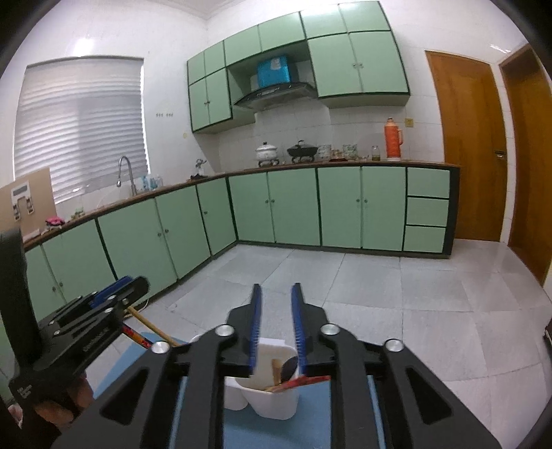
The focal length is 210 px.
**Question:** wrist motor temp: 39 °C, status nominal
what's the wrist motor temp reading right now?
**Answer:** The wrist motor is at 39 °C.

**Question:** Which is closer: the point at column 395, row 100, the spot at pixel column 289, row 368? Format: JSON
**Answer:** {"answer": "spot at pixel column 289, row 368"}

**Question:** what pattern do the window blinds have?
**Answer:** Horizontal slats

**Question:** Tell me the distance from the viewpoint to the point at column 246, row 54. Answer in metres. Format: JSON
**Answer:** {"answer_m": 1.55}

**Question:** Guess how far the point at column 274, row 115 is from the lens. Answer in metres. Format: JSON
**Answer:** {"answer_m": 2.15}

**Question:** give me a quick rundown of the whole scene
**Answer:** It's a kitchen with green cabinets along two walls, a dark-edged countertop and a pale tiled floor. Black gripper parts fill the bottom of the view, with white containers holding some utensils on a blue surface between them. There's a window with blinds on the left and wooden doors on the right.

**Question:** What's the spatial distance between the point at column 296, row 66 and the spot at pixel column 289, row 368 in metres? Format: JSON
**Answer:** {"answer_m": 2.55}

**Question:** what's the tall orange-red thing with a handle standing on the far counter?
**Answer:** It looks like a thermos flask or jug.

